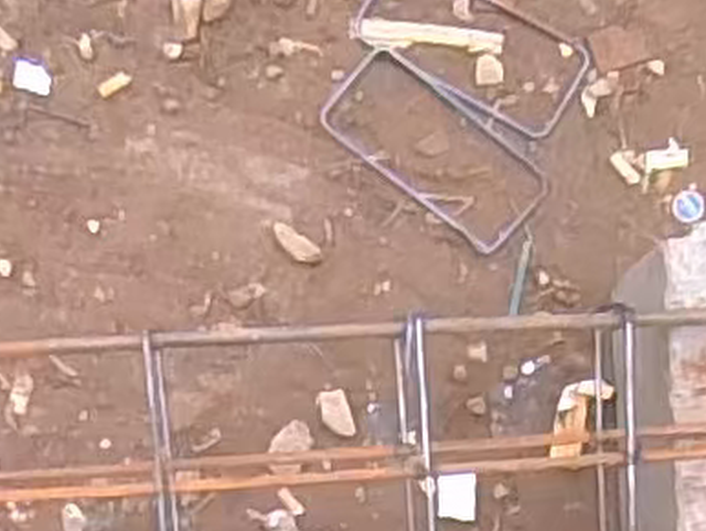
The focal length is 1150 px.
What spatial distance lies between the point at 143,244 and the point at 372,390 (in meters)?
0.236

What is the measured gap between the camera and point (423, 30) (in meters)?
1.033

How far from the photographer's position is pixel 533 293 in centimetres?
102.4

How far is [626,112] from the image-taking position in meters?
1.025

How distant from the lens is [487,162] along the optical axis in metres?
1.028

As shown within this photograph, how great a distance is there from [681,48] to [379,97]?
27.0 cm

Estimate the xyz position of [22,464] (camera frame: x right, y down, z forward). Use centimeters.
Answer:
(-28.6, 17.4, 100.8)

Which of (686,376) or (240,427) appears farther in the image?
(240,427)

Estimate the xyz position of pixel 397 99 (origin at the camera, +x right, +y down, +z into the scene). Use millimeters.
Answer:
(41, -143, 1031)

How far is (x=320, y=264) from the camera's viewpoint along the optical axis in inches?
40.16

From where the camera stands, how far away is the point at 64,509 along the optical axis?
1.008 m

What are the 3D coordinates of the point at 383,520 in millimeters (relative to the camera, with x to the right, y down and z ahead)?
(26, 225, 997)

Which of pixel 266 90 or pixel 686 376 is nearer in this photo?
pixel 686 376

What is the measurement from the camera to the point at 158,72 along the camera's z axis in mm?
1034

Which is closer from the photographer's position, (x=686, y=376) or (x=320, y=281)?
(x=686, y=376)

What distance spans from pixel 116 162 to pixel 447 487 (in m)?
0.405

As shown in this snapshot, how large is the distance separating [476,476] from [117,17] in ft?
1.657

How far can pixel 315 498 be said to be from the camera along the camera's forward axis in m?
1.005

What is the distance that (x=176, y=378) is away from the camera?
1.019 metres

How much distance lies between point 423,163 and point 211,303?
0.732 feet

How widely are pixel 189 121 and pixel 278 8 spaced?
12.5 centimetres
